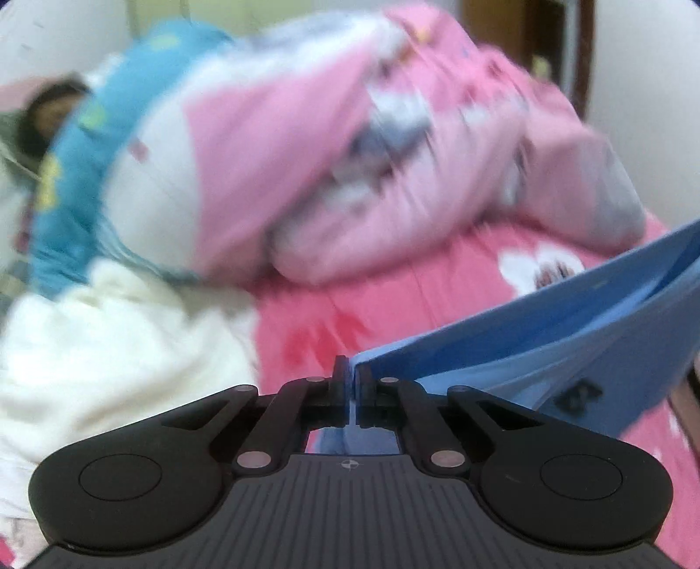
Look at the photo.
Give the depth of pixel (x=270, y=304) relative to the camera. Report lengths in inches. A rough figure will do.
Answer: In this image, the depth of pixel (x=270, y=304) is roughly 19 inches.
Which is nearer in depth, pixel (x=589, y=207) or pixel (x=163, y=77)?
Answer: In the comparison between pixel (x=589, y=207) and pixel (x=163, y=77), the closer to the camera is pixel (x=163, y=77).
i need the depth for pixel (x=350, y=345)
Report lengths in inches. A rough figure will do.
Answer: Pixel (x=350, y=345) is at a depth of 17 inches.
Is pixel (x=372, y=323) nearer the camera than pixel (x=215, y=200) is?
Answer: No
How far back from the lens is pixel (x=157, y=48)? Report lengths in inches. A rough figure will do.
Answer: Pixel (x=157, y=48) is at a depth of 15 inches.
